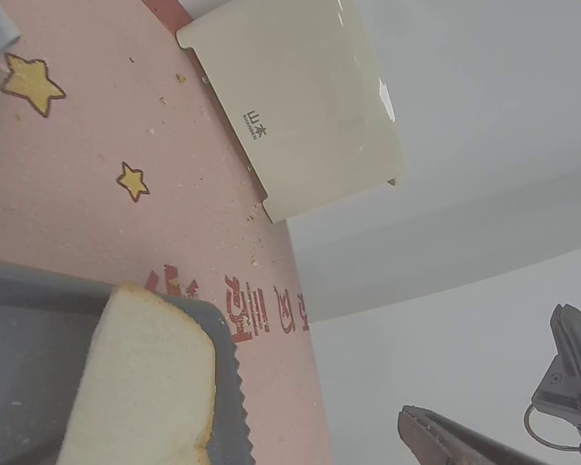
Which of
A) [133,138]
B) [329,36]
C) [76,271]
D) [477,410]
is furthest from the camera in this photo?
[477,410]

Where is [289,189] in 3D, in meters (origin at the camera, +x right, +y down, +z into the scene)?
(-0.001, -0.046, 0.313)

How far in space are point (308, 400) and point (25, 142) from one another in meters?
0.31

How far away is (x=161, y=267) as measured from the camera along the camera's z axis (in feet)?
0.44

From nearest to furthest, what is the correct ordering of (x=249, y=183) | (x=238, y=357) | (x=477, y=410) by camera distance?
(x=238, y=357) → (x=249, y=183) → (x=477, y=410)

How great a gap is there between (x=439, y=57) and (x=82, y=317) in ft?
1.88

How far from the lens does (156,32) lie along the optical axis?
201 mm

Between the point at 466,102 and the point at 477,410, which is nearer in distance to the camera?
the point at 466,102

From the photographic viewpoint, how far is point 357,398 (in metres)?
0.89

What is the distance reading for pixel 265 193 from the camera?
34.5cm

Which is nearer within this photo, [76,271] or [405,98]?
[76,271]

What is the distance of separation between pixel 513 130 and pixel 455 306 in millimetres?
546

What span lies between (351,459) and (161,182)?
1118 mm

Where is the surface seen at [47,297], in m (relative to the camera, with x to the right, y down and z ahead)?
(-0.071, 0.017, 0.067)

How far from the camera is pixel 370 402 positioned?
34.35 inches

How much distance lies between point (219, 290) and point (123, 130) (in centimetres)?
11.0

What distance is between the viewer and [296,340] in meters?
0.29

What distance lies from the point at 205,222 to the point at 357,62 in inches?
7.74

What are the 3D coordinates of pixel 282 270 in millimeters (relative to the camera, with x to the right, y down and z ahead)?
(-9, 42, 323)

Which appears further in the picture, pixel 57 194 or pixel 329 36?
pixel 329 36

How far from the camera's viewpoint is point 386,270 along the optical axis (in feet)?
3.37

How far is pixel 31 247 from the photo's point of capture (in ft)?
0.24

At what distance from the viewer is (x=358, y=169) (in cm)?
30.2
